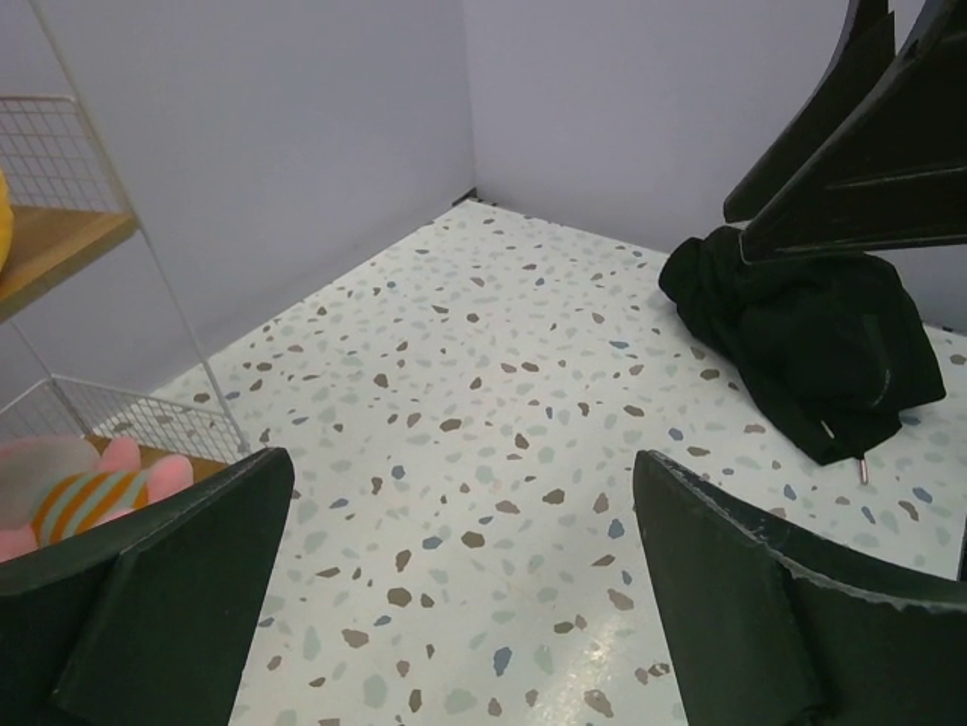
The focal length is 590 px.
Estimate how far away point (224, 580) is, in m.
0.110
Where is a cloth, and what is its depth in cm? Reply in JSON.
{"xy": [824, 339], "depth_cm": 52.2}
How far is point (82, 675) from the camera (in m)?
0.072
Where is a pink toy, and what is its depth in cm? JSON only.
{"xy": [62, 490], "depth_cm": 41.8}
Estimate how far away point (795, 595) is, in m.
0.072
